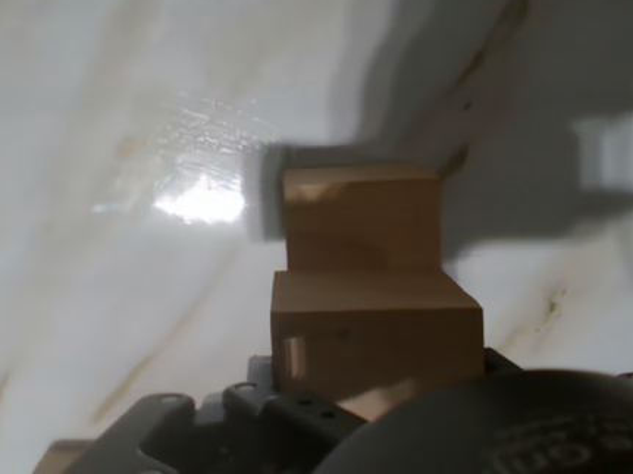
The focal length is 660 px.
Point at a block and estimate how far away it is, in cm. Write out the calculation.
Position in the image: (362, 209)
Endpoints: (284, 219), (438, 216)
Size in pixels = √((438 - 284)² + (219 - 216)²) = 154 px
Physical size ≈ 5.9 cm
Distance from the camera = focal length × physical size / size in pixels = 660 × 5.9 / 154 = 25.3 cm
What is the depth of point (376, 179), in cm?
25.4
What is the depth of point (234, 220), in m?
0.319
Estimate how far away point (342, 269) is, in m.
0.255
